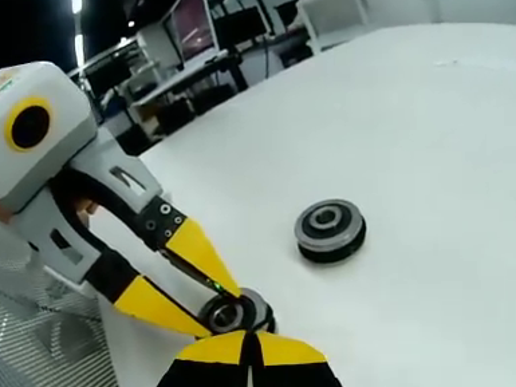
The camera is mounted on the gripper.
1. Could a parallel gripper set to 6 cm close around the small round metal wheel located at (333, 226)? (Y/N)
Y
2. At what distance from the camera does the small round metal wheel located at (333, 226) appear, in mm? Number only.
155
